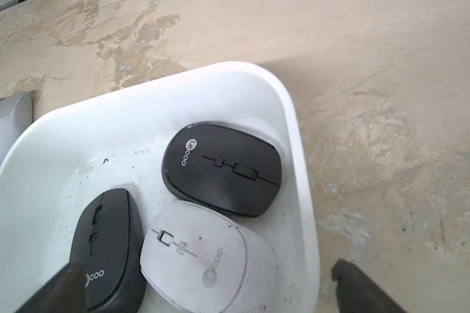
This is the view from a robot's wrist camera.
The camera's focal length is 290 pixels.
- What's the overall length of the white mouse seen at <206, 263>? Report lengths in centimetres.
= 9.9
